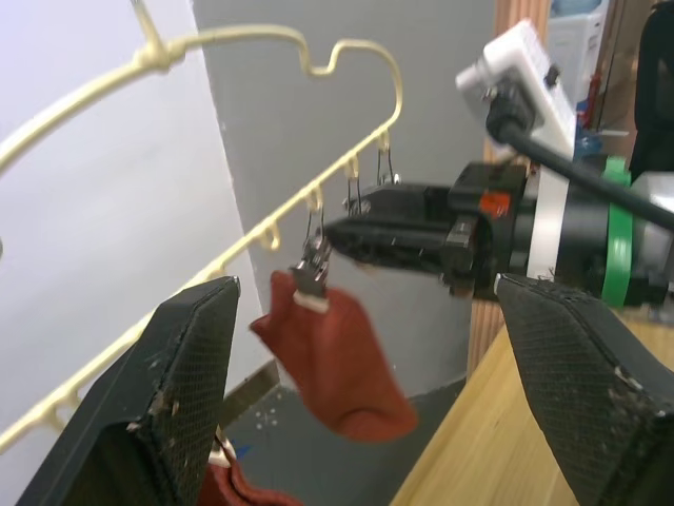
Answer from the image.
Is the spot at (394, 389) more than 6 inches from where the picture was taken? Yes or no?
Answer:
Yes
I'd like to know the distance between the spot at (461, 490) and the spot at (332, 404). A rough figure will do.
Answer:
That's roughly 6 inches.
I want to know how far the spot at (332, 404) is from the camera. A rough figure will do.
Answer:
10 inches or so.
